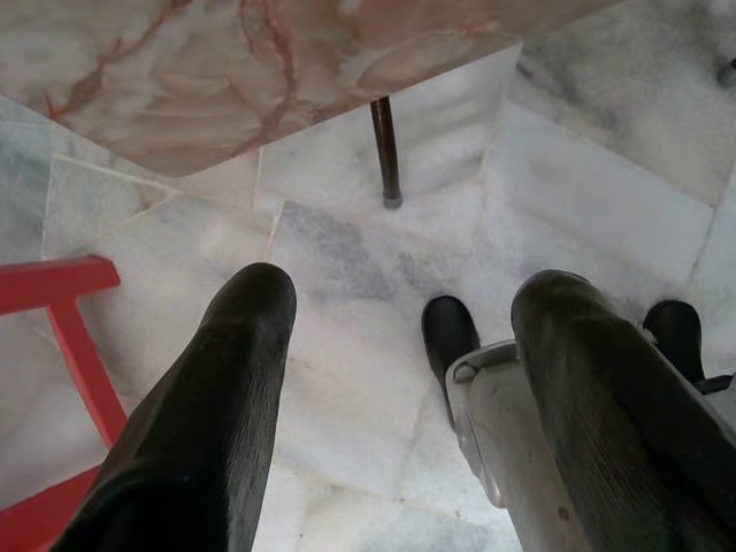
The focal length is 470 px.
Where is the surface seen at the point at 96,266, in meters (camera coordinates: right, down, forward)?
(-0.381, -0.014, 0.642)

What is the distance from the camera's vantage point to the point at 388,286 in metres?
0.642

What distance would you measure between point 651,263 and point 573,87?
261mm

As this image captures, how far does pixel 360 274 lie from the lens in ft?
2.114

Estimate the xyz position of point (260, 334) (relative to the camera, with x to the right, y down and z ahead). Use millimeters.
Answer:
(-18, 10, 77)

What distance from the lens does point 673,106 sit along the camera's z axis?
0.620 metres

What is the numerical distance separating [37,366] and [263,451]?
0.757 metres

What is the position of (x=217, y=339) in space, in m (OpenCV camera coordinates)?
(-0.024, 0.010, 0.072)

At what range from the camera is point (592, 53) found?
2.054 feet

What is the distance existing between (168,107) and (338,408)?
1.502ft

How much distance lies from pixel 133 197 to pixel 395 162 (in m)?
0.391

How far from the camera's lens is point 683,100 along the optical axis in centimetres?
61.9

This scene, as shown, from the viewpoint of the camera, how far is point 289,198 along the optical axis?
0.650 m

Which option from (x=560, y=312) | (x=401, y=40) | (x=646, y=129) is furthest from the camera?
(x=646, y=129)

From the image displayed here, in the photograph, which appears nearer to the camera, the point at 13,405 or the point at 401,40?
the point at 401,40

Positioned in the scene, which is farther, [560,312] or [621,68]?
[621,68]

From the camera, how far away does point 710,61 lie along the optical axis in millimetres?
616

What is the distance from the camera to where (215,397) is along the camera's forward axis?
61mm

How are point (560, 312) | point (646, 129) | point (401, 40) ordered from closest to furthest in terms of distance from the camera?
point (560, 312), point (401, 40), point (646, 129)

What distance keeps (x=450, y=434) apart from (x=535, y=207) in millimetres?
330

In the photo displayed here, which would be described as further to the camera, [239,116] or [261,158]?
[261,158]

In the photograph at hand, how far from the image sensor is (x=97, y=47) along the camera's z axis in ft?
0.790

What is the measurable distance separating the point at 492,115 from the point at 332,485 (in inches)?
22.01
